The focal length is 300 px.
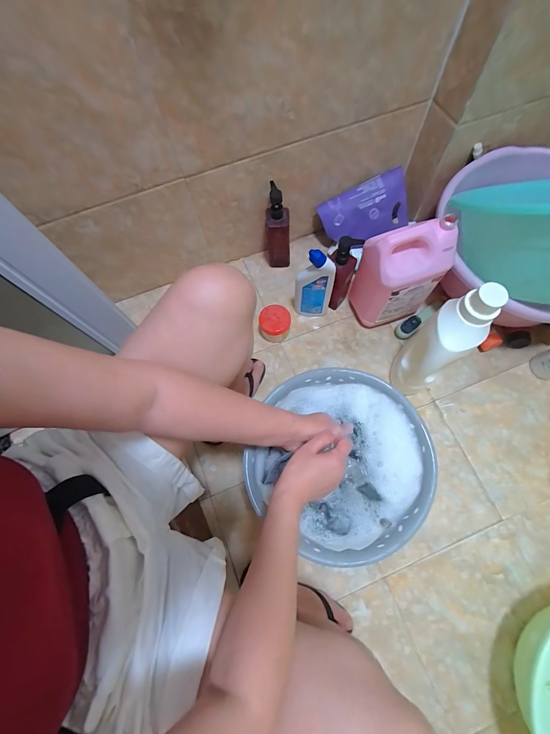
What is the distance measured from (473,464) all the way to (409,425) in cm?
29.0

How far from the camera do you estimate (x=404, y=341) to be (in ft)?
2.355

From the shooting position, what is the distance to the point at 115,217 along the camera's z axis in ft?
1.742

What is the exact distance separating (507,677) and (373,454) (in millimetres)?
504

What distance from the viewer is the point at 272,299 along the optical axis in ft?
2.480

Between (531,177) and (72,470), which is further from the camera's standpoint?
(531,177)

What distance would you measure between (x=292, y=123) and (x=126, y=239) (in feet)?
1.149

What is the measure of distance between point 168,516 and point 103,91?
53.2 cm

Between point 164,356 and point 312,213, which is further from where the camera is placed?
point 312,213

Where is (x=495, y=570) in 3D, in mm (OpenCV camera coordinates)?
(436, 401, 570)

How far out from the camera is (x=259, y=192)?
606 millimetres

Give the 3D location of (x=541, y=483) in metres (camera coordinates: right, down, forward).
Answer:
(0.556, 0.244, 0.606)

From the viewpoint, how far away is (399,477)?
0.460 m

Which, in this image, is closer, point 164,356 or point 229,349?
point 164,356

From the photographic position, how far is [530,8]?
42.8 centimetres

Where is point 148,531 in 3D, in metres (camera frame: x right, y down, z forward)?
(-0.143, 0.188, 0.344)

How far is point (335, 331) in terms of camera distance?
29.37 inches

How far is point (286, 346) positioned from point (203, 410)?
0.425 metres

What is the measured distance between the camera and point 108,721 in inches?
11.03

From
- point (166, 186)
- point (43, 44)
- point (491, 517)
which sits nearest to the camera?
point (43, 44)

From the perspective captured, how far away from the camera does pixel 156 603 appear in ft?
1.099

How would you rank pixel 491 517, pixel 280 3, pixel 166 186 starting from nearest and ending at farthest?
pixel 280 3, pixel 166 186, pixel 491 517

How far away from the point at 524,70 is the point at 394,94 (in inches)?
8.01
